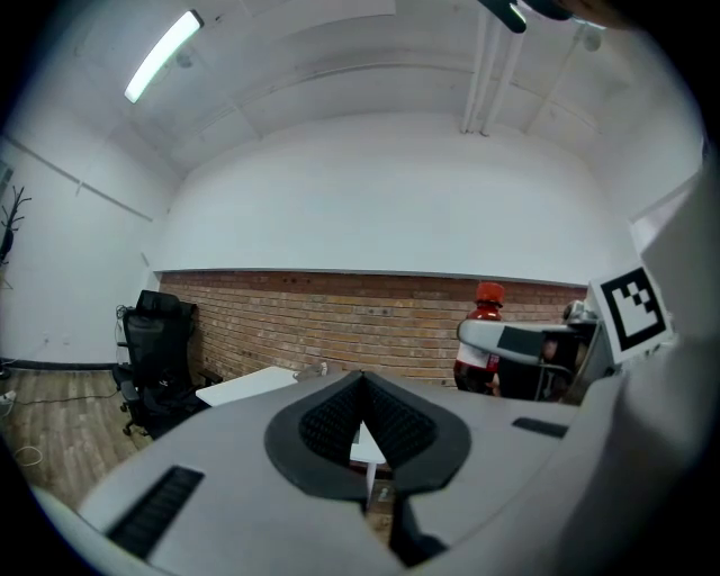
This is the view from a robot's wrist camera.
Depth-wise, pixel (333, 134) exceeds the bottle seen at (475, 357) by 110.9 centimeters.
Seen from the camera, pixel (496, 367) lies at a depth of 12.8 centimeters.
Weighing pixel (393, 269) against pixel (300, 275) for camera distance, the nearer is pixel (393, 269).
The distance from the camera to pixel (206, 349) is 121.9 centimeters.
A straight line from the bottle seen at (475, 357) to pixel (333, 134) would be 189.1 centimeters long.
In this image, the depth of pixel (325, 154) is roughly 119.8 centimeters.
